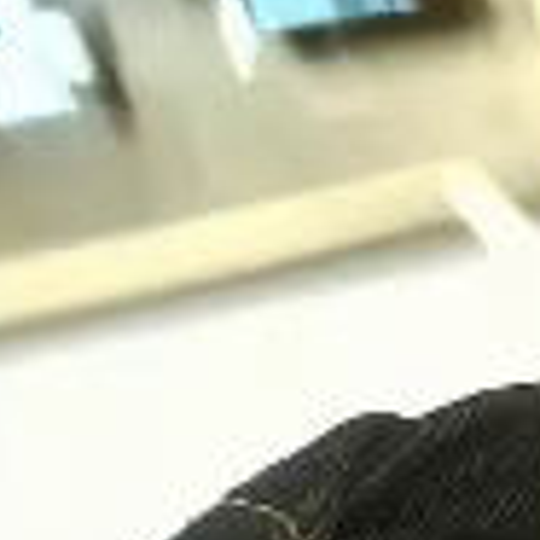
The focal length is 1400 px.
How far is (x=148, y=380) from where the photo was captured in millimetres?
953

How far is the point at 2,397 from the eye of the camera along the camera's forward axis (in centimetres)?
94.6

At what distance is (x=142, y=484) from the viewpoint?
0.865m

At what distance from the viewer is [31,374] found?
968 mm

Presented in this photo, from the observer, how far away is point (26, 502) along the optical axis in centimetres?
85.8
